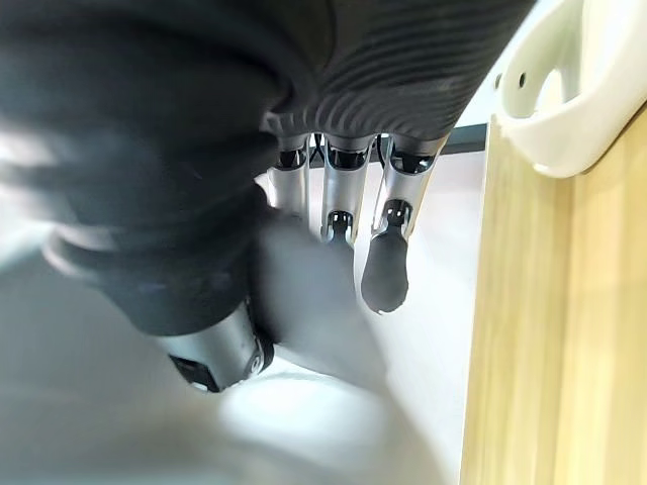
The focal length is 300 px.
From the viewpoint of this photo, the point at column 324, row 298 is 9.0cm away.
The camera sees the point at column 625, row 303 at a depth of 18.5cm.
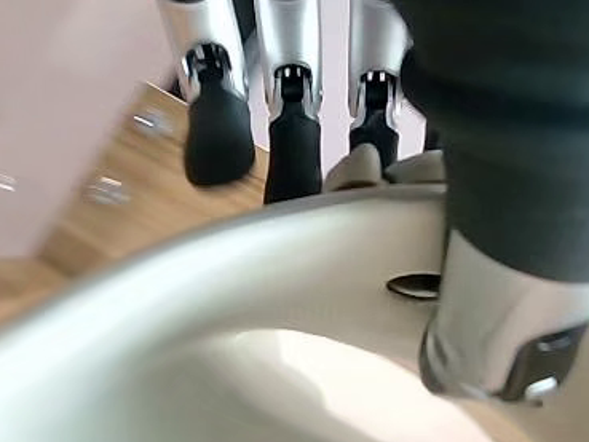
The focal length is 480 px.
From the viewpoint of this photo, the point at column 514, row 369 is 6.7cm away.
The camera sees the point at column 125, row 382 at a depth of 8.0cm.
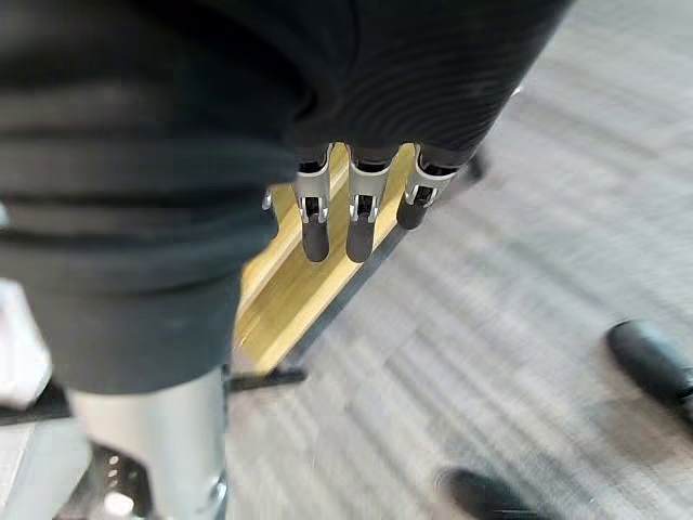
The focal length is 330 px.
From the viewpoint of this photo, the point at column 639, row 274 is 46.8cm away.
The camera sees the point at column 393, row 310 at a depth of 62.9cm.
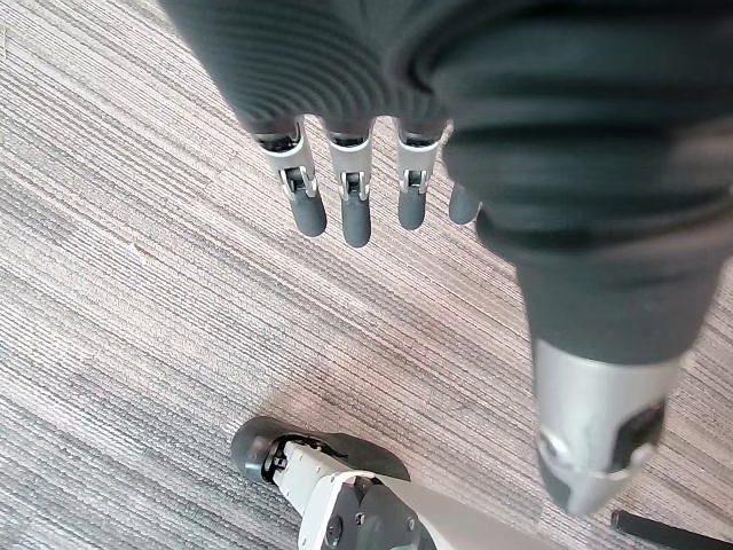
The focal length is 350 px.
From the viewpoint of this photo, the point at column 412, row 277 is 44.7cm away.
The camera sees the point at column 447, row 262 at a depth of 46.6cm.
